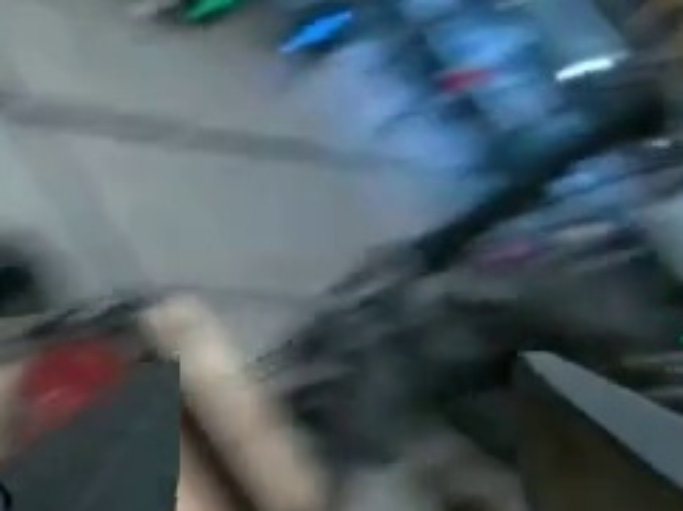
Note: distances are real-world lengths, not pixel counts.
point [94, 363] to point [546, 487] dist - 2ft
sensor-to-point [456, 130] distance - 14ft
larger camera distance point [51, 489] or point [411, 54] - Point [411, 54]
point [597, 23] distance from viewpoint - 14ft
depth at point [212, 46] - 14ft
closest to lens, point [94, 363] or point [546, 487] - Point [546, 487]
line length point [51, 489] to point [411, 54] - 15ft
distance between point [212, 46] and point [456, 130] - 4ft
